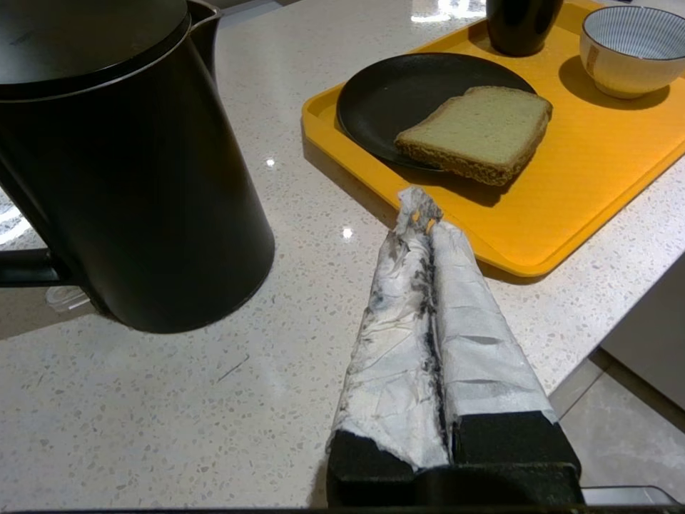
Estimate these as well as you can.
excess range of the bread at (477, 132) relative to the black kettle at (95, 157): 16.5 cm
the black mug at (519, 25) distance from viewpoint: 50.7 cm
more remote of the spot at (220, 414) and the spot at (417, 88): the spot at (417, 88)
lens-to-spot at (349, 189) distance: 41.4 cm
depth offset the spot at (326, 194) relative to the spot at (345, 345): 9.7 cm
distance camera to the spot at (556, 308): 31.9 cm
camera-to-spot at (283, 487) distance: 26.1 cm
